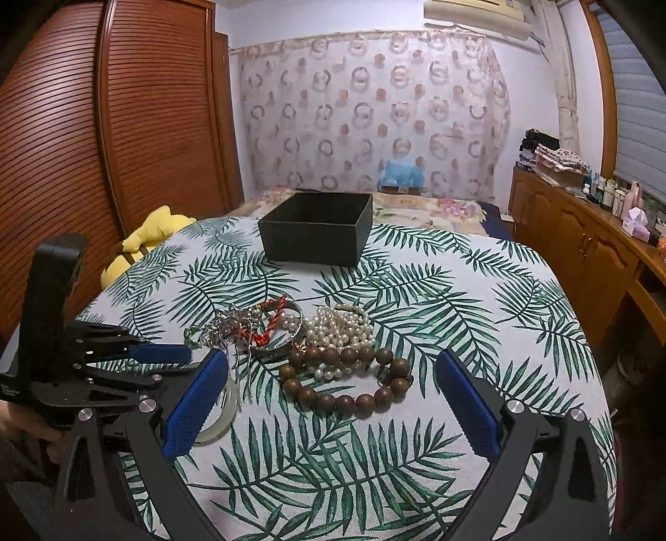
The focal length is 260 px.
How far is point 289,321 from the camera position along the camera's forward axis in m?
0.235

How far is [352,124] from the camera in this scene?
1.823 m

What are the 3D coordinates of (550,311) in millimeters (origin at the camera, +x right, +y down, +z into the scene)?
(252, 35, 214)

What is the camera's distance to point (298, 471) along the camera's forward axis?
5.11 inches

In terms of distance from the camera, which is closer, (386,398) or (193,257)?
(386,398)

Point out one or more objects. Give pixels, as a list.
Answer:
- wooden bead bracelet (346, 381)

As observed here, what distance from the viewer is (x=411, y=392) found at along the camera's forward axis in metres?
0.172

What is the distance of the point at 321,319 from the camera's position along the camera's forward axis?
0.226 meters

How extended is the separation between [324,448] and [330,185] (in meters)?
2.235

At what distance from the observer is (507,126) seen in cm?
142.2

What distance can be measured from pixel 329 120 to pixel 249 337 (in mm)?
2136

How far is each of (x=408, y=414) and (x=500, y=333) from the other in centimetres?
12.5

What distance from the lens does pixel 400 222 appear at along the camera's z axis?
1133mm

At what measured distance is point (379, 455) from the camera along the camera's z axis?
0.445 feet

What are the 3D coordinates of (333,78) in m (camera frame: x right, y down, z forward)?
(0.012, -1.653, 1.613)

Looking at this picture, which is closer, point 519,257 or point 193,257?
point 519,257

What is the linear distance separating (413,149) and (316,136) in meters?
0.828

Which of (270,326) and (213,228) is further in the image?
(213,228)
